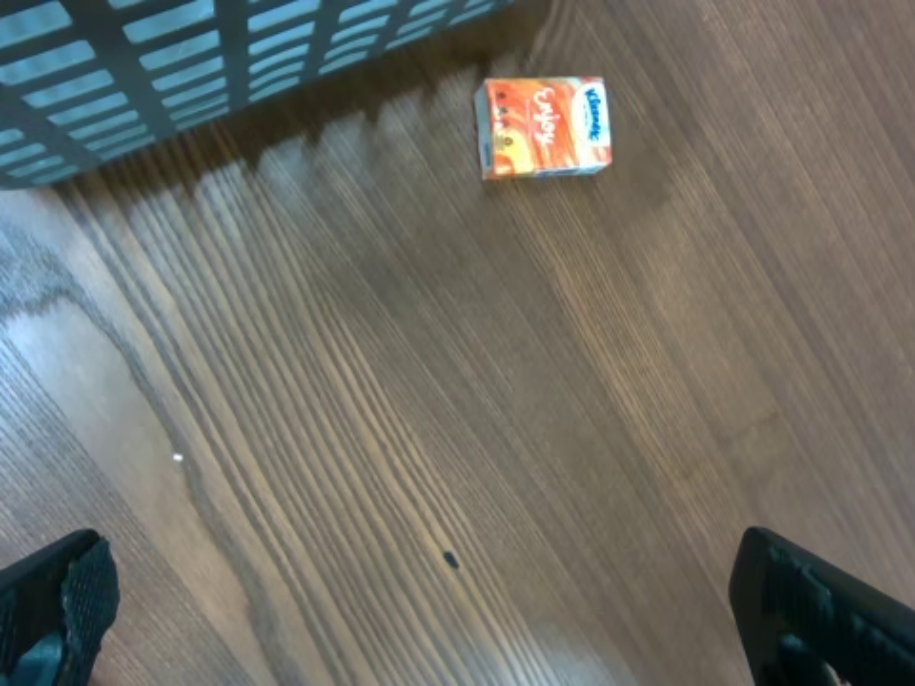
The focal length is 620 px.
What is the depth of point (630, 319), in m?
0.391
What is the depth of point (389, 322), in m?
0.357
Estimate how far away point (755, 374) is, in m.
0.412
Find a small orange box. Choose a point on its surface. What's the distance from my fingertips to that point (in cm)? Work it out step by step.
Where the fingertips would meet: pixel (417, 563), depth ≈ 9.5 cm
Small orange box: pixel (544, 115), depth ≈ 34.6 cm
Ahead = object depth − fingertip depth = 34.6 − 9.5 = 25.1 cm
Right of the fingertips ≈ 6.8 cm
Down from the fingertips ≈ -16.2 cm
Straight-line distance = √(ahead² + right² + down²) = √(25.1² + 6.8² + (-16.2)²) = 30.6 cm
